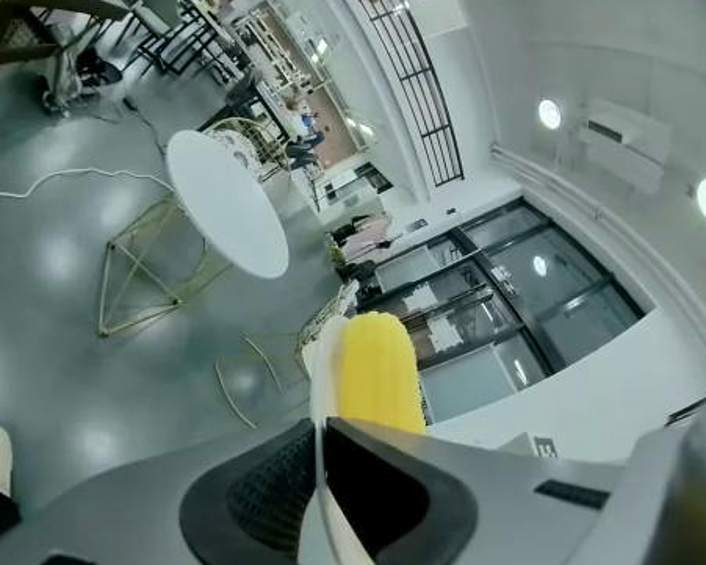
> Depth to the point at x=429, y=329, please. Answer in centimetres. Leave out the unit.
396.4
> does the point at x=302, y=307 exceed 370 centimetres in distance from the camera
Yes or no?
no
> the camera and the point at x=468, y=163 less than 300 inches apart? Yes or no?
yes
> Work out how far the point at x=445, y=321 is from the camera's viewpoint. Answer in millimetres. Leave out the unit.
3941
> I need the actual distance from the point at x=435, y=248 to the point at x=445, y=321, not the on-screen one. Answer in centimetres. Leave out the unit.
177.7
